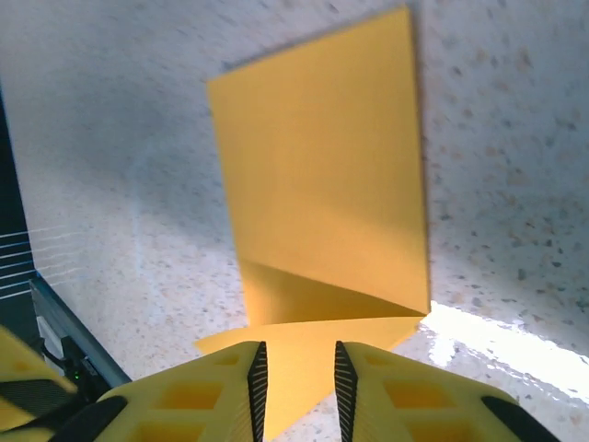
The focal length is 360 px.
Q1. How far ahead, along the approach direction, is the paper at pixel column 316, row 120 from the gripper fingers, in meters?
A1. approximately 0.075 meters

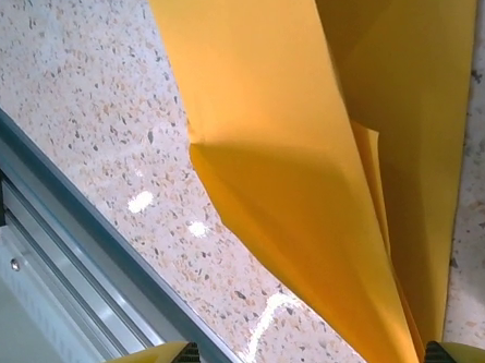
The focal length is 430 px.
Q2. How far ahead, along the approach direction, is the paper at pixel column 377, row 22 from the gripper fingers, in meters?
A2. approximately 0.041 meters

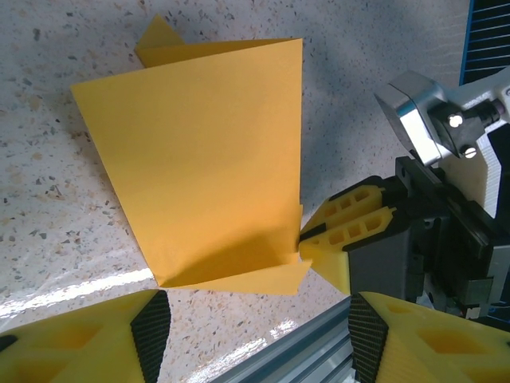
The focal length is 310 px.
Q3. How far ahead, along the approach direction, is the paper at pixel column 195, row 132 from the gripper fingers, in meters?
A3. approximately 0.061 meters

